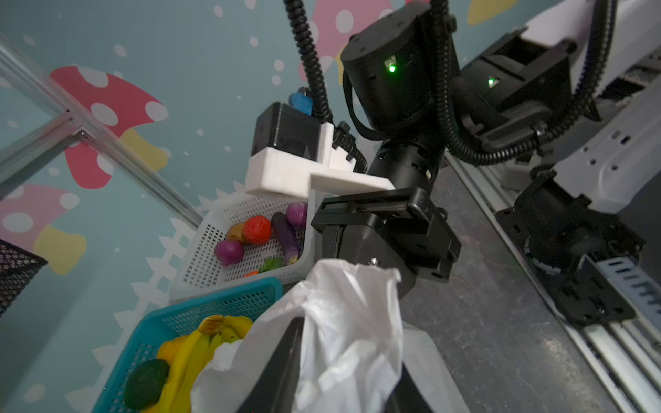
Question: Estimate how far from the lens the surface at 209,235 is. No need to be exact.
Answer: ~25 inches.

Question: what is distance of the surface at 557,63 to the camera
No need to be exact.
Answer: ~6 inches.

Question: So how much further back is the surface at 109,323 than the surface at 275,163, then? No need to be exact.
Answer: ~13 inches.

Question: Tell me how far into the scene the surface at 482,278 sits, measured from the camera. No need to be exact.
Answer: ~16 inches.

